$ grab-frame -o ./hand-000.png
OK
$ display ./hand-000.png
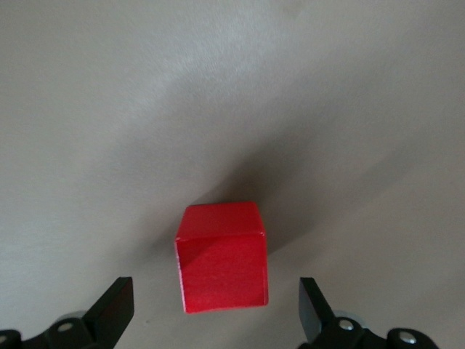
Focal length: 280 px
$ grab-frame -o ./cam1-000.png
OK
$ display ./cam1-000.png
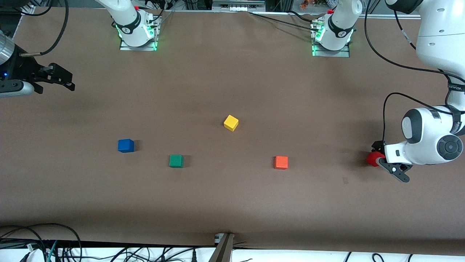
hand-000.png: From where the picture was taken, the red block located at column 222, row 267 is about 5 inches away.
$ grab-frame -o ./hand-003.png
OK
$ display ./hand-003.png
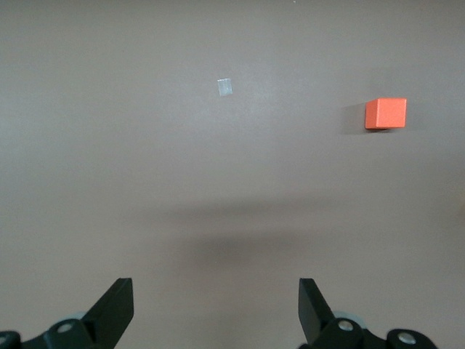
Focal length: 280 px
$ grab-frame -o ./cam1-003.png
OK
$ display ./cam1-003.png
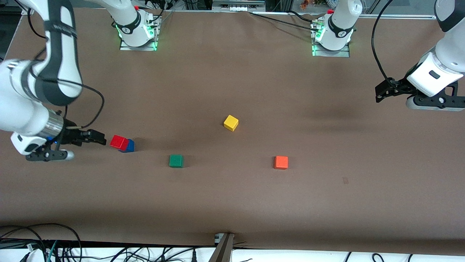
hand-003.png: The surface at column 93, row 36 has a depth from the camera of 21 inches.
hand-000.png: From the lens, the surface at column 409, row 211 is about 8 inches away.
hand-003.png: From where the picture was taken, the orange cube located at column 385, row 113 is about 19 inches away.
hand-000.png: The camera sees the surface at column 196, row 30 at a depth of 6 inches.
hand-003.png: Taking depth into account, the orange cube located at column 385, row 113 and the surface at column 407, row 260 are 12 inches apart.
